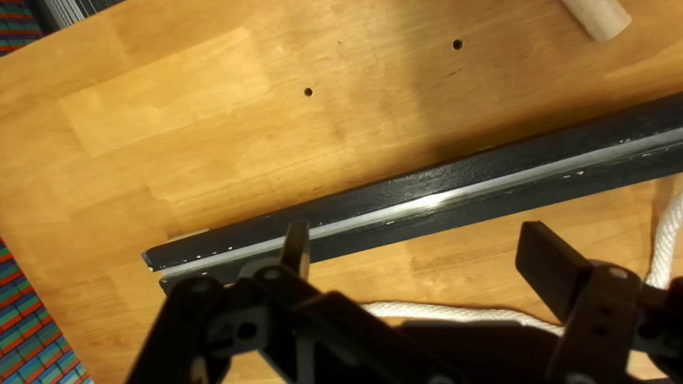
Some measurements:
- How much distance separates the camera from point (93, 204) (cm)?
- 52.7 centimetres
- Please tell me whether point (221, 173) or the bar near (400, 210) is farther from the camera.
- Point (221, 173)
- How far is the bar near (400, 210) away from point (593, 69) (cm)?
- 22.6 centimetres
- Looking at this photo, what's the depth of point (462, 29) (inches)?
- 14.9 inches
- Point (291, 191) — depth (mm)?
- 470 millimetres
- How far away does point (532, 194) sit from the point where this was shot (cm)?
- 36.8 centimetres
